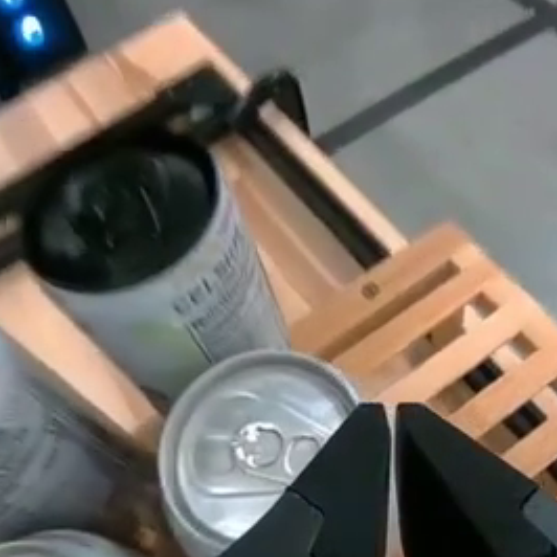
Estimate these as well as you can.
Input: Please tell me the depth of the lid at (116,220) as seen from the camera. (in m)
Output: 0.174 m.
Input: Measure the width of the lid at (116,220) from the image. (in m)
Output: 0.052 m.
